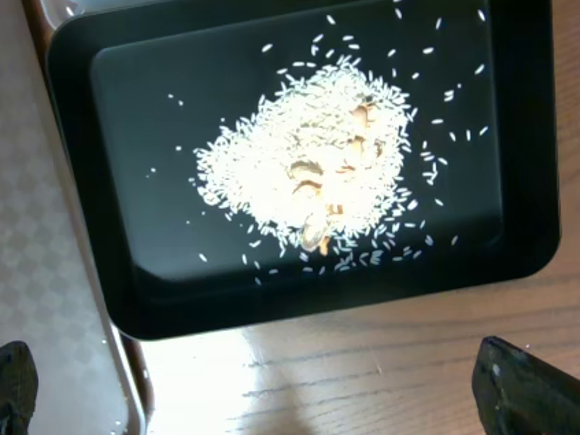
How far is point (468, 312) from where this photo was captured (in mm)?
329

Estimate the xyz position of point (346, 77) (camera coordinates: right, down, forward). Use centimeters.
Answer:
(3.4, -8.7, 28.2)

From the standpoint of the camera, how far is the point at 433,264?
1.023 feet

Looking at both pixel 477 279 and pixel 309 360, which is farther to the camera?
pixel 309 360

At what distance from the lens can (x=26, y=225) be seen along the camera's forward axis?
0.910 feet

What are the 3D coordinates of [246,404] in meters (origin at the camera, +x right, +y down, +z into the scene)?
(-0.033, 0.136, 0.323)

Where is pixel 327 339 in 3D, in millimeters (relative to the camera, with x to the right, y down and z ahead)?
(26, 87, 320)

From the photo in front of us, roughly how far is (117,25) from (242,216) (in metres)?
0.136

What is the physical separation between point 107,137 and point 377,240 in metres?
0.189

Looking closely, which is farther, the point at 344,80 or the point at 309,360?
the point at 309,360

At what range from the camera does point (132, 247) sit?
289mm

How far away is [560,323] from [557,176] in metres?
0.126

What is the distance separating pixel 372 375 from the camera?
1.083 feet

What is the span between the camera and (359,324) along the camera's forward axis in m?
0.321

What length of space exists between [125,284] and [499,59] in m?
0.277

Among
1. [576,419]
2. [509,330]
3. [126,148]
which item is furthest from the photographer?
[509,330]

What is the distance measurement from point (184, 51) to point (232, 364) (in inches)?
8.43

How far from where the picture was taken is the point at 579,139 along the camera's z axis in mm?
313

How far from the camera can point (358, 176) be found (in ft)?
0.960

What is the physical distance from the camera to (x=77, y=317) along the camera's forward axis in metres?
0.293

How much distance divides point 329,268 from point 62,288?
18.2 cm

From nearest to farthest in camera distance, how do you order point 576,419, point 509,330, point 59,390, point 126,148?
point 576,419 < point 126,148 < point 59,390 < point 509,330

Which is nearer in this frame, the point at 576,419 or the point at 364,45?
the point at 576,419
